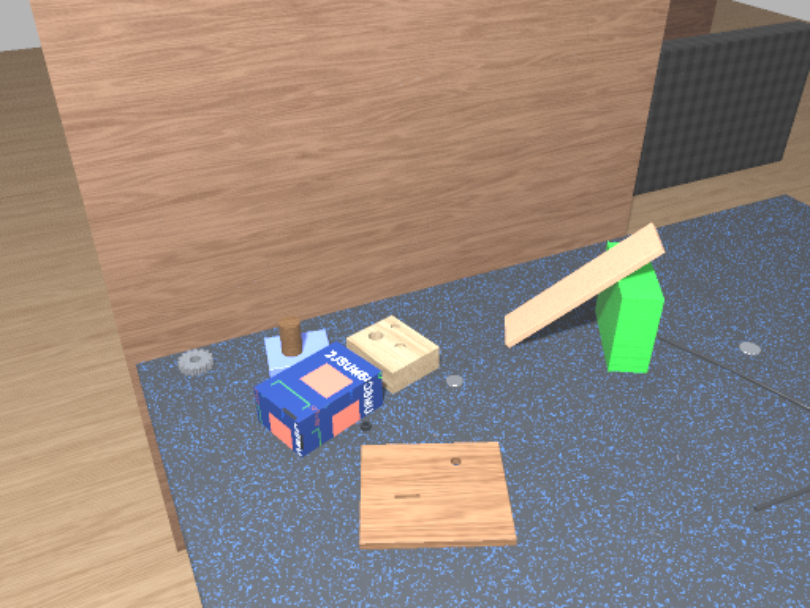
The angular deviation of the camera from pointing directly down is 56°.
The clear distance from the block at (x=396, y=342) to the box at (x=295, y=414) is 0.8 inches.
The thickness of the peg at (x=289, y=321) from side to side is 0.9 inches.
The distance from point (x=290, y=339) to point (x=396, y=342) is 4.6 inches.
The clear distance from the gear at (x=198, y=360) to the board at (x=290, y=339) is 2.3 inches.
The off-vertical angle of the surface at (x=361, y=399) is 0°.
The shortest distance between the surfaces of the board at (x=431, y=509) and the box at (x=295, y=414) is 1.3 inches.
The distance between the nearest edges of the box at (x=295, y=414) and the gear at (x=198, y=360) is 4.1 inches.
